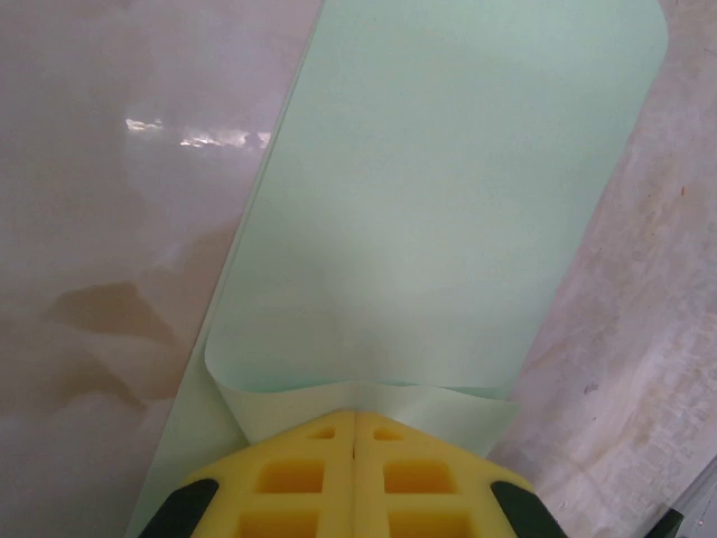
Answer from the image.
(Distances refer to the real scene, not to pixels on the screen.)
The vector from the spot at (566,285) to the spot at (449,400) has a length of 5.4 centimetres.
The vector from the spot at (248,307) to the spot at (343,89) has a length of 3.7 centimetres.
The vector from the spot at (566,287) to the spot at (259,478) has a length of 10.7 centimetres.
